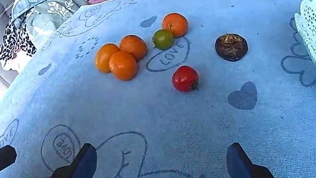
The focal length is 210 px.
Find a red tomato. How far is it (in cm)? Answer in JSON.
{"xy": [184, 78], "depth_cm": 22.0}
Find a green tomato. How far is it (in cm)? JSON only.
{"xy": [163, 38], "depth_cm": 28.9}
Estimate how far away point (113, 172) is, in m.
0.190
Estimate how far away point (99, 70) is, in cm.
30.1
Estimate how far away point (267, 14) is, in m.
0.283
